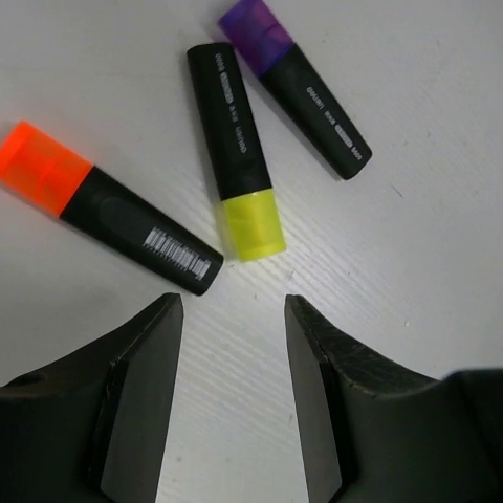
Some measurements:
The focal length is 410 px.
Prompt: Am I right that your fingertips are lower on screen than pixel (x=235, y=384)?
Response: no

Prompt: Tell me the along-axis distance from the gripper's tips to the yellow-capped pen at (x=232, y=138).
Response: 8.3 cm

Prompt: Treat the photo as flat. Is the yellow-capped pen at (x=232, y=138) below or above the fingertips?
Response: above

